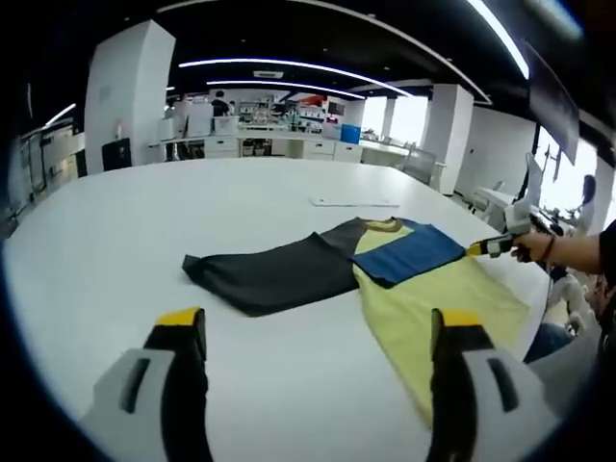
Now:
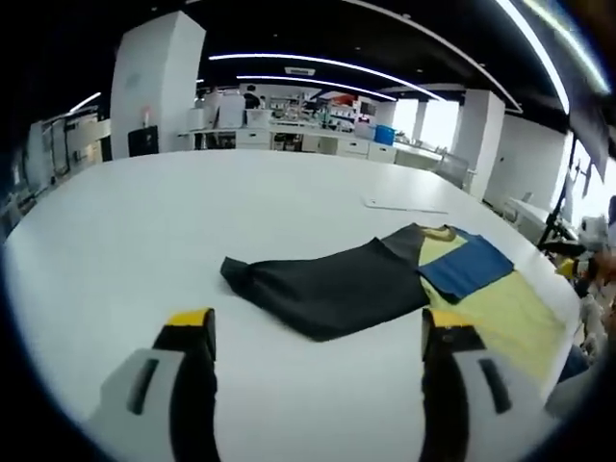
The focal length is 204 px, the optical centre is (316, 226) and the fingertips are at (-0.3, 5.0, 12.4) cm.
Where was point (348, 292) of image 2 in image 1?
[283, 278]
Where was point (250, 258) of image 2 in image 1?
[206, 255]
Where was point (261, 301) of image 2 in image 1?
[212, 288]
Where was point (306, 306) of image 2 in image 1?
[247, 291]
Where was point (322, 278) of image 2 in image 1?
[262, 268]
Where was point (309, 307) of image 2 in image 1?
[249, 291]
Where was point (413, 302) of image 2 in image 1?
[342, 286]
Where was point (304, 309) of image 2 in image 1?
[245, 293]
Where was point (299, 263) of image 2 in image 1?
[243, 256]
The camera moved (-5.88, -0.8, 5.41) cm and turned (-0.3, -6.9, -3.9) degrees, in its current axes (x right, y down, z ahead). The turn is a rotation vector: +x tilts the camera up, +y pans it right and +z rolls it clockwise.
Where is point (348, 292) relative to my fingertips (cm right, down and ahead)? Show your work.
Match in image 1: (283, 278)
Lens distortion: too large to triangulate
Depth: about 23.6 cm
Right of the camera: about 3.9 cm
Down from the camera: about 8.0 cm
Offset = (right, down, depth) - fingertips = (3.9, 8.0, 23.6) - (-0.3, 5.0, 12.4) = (4.2, 3.0, 11.2) cm
Would the fingertips close on that exact spot? no
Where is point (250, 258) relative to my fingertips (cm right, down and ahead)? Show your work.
Match in image 1: (206, 255)
Lens distortion: too large to triangulate
Depth: about 27.6 cm
Right of the camera: about -9.3 cm
Down from the camera: about 4.5 cm
Offset = (right, down, depth) - fingertips = (-9.3, 4.5, 27.6) - (-0.3, 5.0, 12.4) = (-9.0, -0.5, 15.2) cm
Would the fingertips close on that exact spot? no
